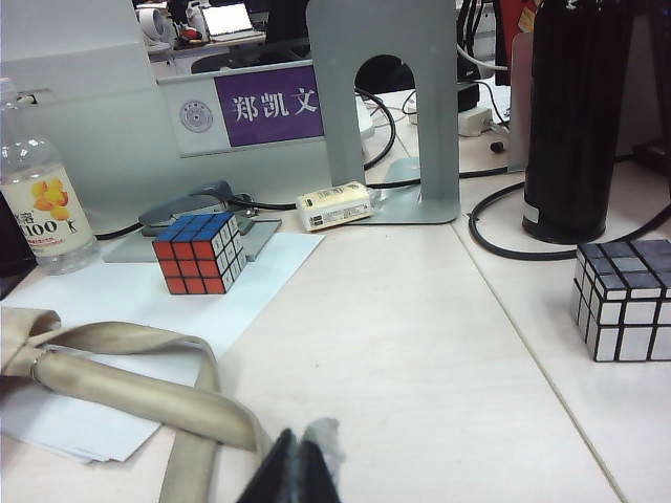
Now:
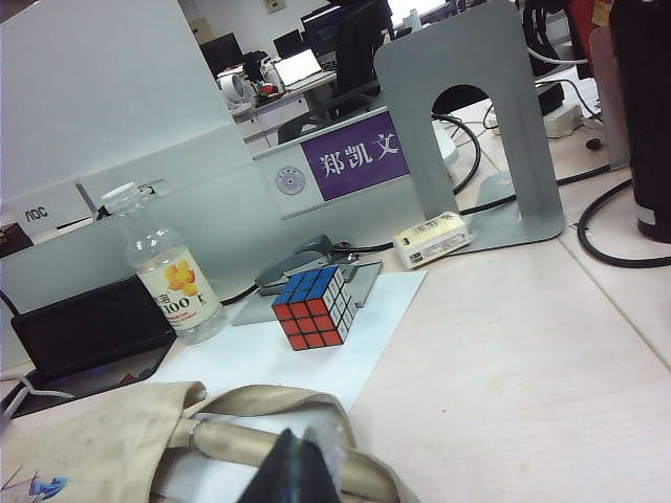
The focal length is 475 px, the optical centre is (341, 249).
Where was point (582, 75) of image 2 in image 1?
[499, 82]
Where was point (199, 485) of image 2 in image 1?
[35, 419]
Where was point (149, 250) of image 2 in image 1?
[16, 160]
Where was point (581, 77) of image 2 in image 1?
[498, 83]
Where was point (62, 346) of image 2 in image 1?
out of view
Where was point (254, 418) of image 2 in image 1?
[113, 356]
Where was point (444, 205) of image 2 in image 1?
[352, 176]
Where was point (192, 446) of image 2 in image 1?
[33, 377]
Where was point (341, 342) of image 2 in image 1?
[224, 291]
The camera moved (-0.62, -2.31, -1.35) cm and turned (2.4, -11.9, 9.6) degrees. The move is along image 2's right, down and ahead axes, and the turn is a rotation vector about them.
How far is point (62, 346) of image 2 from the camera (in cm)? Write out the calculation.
Same point in image 1: out of view, so can't triangulate
Depth ≈ 67.7 cm
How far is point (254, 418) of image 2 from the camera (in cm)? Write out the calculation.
Same point in image 1: (113, 356)
Lens distortion: small
With the camera's turn undone = (113, 356) rotated by (-2.4, 11.9, -9.6) degrees = (243, 396)
Parallax in y = 396 − 418 = -22 px
Pixels from centre = 396 − 249 = 147 px
Depth = (focal length × move down − pixels from centre × move ahead) / parallax = (475 × (-2.31) − 147 × (-1.35)) / (-22) = (-1097.25 − (-198.45)) / (-22) = -898.8 / (-22) = 40.9 cm
